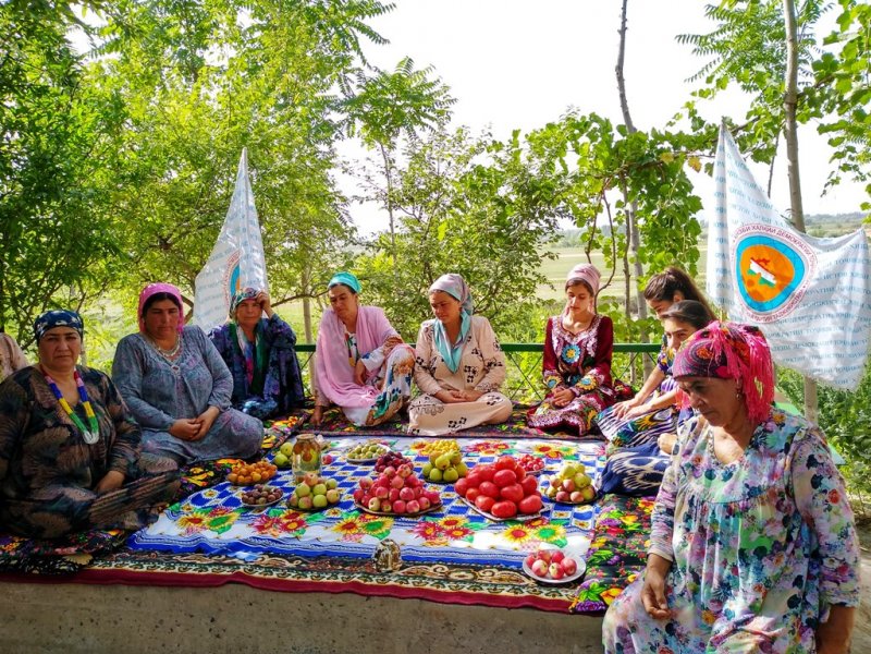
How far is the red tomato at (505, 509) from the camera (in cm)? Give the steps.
Opposite edges: (490, 509), (517, 509)
Real size ≈ 14.2 cm
Size in pixels = 517 − 490 = 27 px
Focal length ≈ 680 px
Depth = focal length × real size / size in pixels = 680 × 14.2 / 27 = 357.6 cm
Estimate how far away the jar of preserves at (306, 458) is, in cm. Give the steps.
Opposite edges: (301, 434), (301, 481)
Real size ≈ 29.3 cm
Size in pixels = 481 − 434 = 47 px
Depth = focal length × real size / size in pixels = 680 × 29.3 / 47 = 423.9 cm
